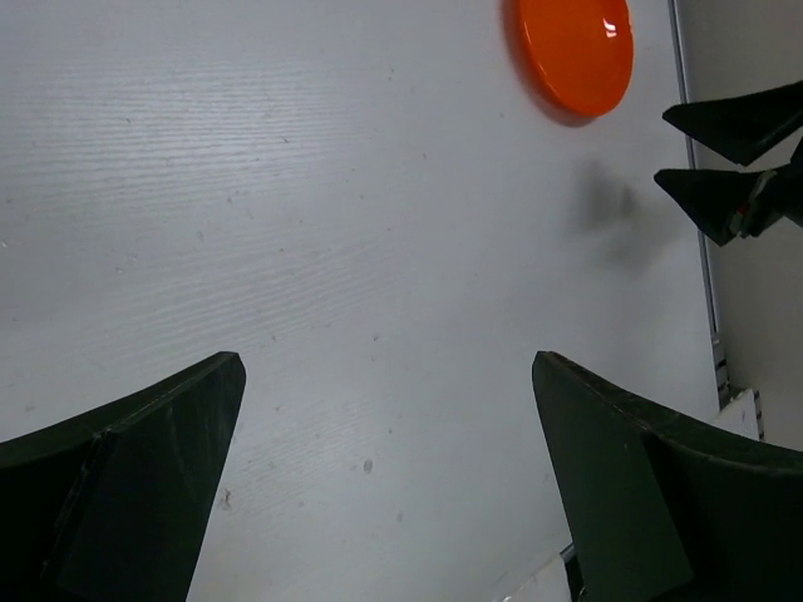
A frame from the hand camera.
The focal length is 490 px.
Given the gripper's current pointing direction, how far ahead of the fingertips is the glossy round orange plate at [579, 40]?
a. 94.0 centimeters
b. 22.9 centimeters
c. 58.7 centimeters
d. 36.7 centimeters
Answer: d. 36.7 centimeters
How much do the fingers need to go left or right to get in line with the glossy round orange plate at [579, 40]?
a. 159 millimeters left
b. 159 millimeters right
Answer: b. 159 millimeters right
